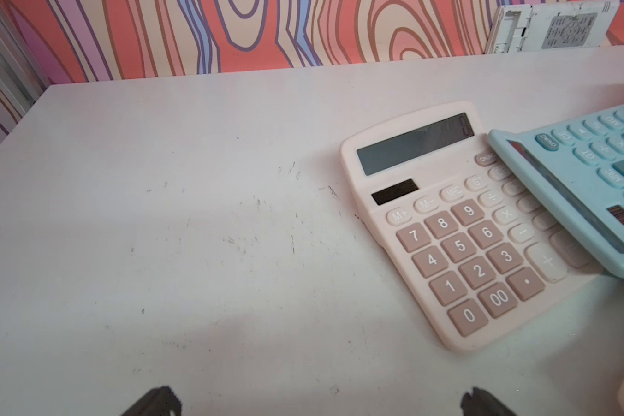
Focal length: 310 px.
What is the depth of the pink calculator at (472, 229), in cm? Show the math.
Actual size ≈ 14.5 cm
Edge pixels: (399, 116), (531, 319)
Apparent size = √((531 - 399)² + (319 - 116)²) = 242 px
Depth = focal length × actual size / apparent size = 310 × 14.5 / 242 = 18.6 cm
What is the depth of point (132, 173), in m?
0.26
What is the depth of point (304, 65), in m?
0.40
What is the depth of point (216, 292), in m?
0.19
